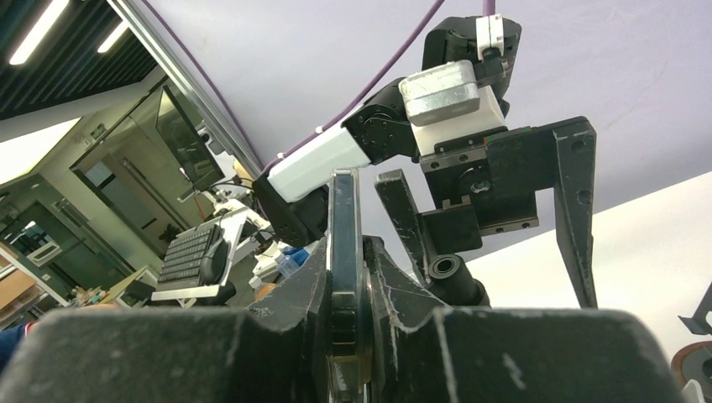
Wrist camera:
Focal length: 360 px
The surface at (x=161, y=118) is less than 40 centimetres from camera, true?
no
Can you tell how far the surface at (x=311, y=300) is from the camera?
8.3 centimetres
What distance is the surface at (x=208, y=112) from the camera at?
82.3 centimetres
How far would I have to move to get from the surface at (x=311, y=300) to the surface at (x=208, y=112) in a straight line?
83.8 centimetres
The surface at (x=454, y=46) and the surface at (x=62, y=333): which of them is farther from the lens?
the surface at (x=454, y=46)
